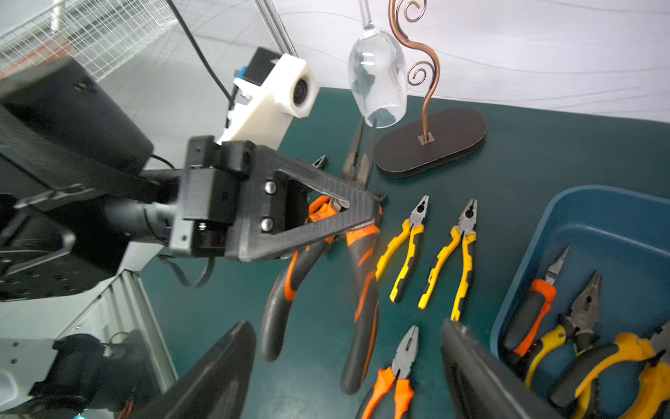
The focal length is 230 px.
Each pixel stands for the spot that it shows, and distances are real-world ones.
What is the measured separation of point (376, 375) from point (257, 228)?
0.274 m

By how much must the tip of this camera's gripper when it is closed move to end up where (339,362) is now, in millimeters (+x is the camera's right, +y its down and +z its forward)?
(-4, 153, 231)

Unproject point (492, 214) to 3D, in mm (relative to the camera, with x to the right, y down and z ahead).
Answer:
(238, 14, 369)

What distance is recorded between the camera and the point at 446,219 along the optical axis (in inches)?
15.42

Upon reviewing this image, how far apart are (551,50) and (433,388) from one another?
50.8cm

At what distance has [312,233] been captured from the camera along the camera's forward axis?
132mm

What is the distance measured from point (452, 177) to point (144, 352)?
653 mm

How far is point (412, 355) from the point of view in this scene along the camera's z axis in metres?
0.290

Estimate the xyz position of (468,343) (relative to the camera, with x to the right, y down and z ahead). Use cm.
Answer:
(4.5, 4.5, 8.2)

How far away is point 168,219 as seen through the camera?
0.160 metres

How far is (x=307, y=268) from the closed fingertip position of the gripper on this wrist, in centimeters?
5.1

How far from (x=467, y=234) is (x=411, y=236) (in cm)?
8.0

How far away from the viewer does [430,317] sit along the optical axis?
1.049ft

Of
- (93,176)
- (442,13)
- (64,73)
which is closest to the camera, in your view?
(64,73)

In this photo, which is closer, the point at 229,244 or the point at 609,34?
the point at 229,244

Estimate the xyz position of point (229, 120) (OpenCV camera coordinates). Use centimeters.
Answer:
(-7.9, -5.6, 16.7)

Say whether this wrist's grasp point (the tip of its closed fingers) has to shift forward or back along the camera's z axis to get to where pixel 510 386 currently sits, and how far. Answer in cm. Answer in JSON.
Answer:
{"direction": "back", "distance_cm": 3.0}

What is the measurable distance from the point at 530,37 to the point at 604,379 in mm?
450

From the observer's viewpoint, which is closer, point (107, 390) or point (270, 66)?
point (270, 66)

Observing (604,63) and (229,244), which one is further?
(604,63)

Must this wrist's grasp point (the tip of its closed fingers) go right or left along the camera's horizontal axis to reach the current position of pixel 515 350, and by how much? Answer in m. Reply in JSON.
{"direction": "right", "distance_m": 0.179}

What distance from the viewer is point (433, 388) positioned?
0.278 meters

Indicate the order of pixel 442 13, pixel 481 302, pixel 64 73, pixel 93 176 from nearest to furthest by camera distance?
pixel 64 73
pixel 93 176
pixel 481 302
pixel 442 13

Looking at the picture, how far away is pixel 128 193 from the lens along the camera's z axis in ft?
0.496

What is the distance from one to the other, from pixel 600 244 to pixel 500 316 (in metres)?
0.178

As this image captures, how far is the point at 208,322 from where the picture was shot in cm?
43.6

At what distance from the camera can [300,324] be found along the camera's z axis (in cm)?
37.4
